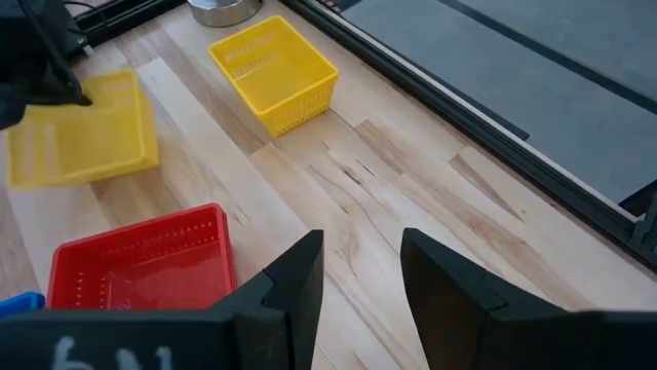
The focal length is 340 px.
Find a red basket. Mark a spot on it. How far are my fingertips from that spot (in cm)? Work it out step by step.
Where the fingertips would meet: at (365, 243), depth ≈ 10.9 cm
Red basket: at (154, 265), depth ≈ 34.9 cm
Forward = object depth - fingertip depth = 34.9 - 10.9 = 24.0 cm
Right of the fingertips ≈ -19.9 cm
Down from the fingertips ≈ 6.5 cm
Distance = sqrt(forward^2 + right^2 + down^2) = sqrt(24.0^2 + (-19.9)^2 + 6.5^2) = 31.8 cm
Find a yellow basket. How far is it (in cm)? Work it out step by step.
Position in the image: (281, 76)
Opposite edges: (247, 28), (313, 115)
Apparent size = sqrt((313 - 247)^2 + (115 - 28)^2) = 109 px
True size ≈ 14.9 cm
Depth = focal length * true size / apparent size = 340 * 14.9 / 109 = 46.5 cm
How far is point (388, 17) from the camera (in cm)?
194.2
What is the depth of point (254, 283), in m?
0.070
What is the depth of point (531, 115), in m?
1.492
